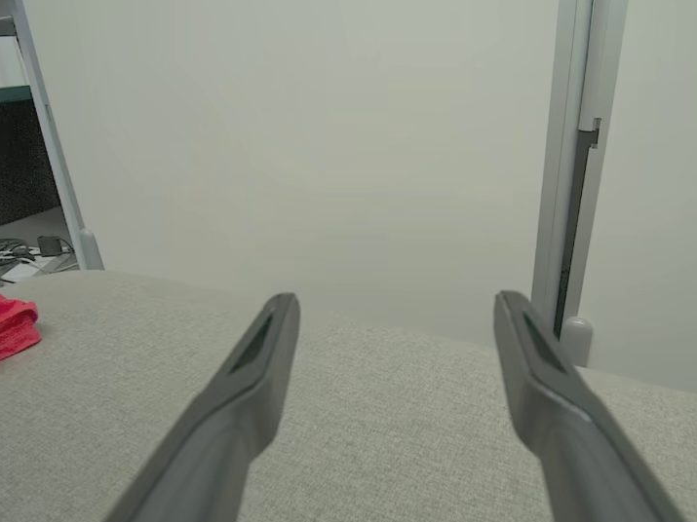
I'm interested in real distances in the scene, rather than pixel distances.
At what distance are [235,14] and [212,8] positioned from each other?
0.045m

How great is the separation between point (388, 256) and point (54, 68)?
77.4 centimetres

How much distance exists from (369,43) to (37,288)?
0.492 m

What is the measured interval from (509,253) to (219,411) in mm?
617

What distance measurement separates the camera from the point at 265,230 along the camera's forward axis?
0.853 m

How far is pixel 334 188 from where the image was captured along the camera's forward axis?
75.0cm

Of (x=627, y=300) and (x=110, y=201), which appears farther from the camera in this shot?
(x=110, y=201)

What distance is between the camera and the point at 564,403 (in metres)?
0.073

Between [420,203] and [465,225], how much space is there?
0.237 ft

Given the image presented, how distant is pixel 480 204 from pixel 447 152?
8.2cm

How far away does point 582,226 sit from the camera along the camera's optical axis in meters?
0.582

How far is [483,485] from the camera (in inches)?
9.17

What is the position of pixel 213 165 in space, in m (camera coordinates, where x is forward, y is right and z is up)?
(0.859, -0.233, 0.167)

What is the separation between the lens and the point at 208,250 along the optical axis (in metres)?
0.948

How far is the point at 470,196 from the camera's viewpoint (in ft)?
2.109

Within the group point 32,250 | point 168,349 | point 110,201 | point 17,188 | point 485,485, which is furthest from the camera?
point 17,188

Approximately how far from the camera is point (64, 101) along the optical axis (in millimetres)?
997

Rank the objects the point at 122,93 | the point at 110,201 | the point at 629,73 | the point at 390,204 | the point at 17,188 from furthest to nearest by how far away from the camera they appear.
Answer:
the point at 17,188 → the point at 110,201 → the point at 122,93 → the point at 390,204 → the point at 629,73

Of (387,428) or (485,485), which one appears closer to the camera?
(485,485)

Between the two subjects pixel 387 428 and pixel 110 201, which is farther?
pixel 110 201

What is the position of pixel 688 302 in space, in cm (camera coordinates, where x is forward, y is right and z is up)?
(54.6, 41.3, -5.0)

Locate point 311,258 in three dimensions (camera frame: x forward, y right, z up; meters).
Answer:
(0.825, -0.062, 0.004)

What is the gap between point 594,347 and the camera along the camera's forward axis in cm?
62.7
